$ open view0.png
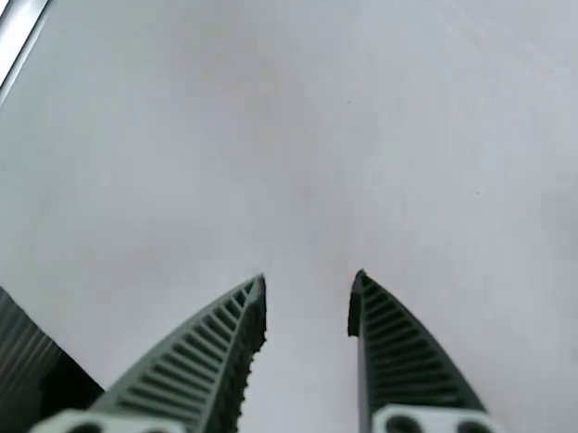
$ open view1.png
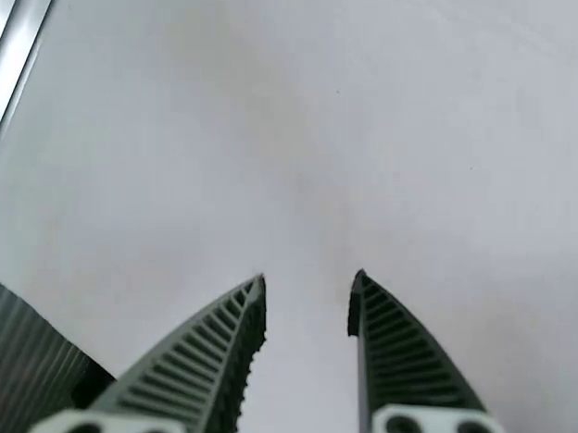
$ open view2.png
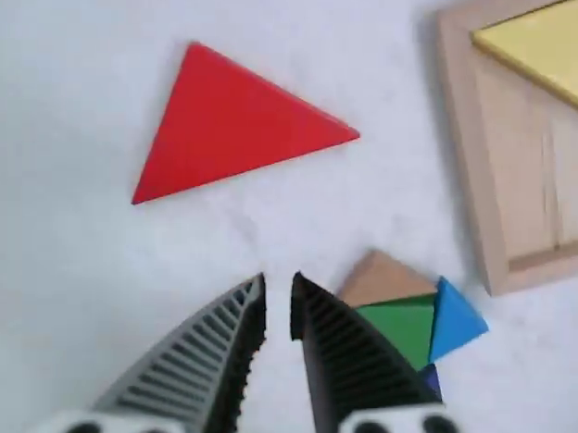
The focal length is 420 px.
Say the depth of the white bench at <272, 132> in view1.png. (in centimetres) 22.8
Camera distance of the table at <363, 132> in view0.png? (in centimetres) 21.9
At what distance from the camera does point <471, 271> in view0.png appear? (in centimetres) 21.0
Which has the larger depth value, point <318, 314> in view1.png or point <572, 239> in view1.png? point <318, 314> in view1.png
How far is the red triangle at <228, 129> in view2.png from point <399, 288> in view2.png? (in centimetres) 10.7
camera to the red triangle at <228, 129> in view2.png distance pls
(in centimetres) 16.4
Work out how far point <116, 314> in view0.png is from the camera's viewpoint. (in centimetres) 25.8
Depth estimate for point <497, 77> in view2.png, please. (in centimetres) 16.4
